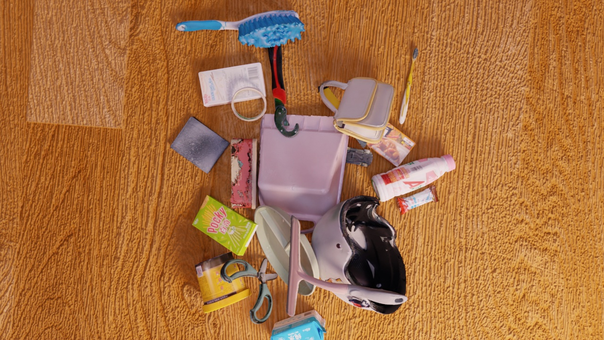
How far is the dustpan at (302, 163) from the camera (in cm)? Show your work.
Endpoints: (315, 115), (315, 225)
Physical size ~ 27.0 cm
Apparent size = 225 - 115 = 110 px
Focal length ~ 430 px
Depth = focal length * physical size / apparent size = 430 * 27.0 / 110 = 105.5 cm
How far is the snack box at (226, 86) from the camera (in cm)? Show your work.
Endpoints: (201, 90), (263, 79)
Physical size ~ 15.8 cm
Apparent size = sqrt((263 - 201)**2 + (90 - 79)**2) = 63 px
Depth = focal length * physical size / apparent size = 430 * 15.8 / 63 = 107.8 cm
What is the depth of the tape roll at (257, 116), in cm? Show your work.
Endpoints: (230, 104), (266, 104)
Physical size ~ 8.9 cm
Apparent size = 266 - 230 = 36 px
Depth = focal length * physical size / apparent size = 430 * 8.9 / 36 = 106.3 cm
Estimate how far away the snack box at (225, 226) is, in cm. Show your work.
Endpoints: (198, 210), (250, 241)
Physical size ~ 14.7 cm
Apparent size = sqrt((250 - 198)**2 + (241 - 210)**2) = 61 px
Depth = focal length * physical size / apparent size = 430 * 14.7 / 61 = 103.6 cm
